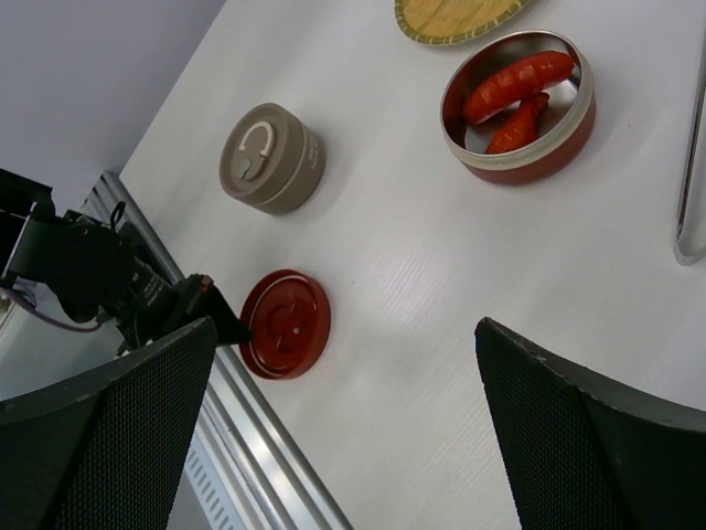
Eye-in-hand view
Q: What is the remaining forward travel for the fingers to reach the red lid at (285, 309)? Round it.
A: 0.19 m
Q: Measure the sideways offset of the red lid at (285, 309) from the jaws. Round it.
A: left by 0.07 m
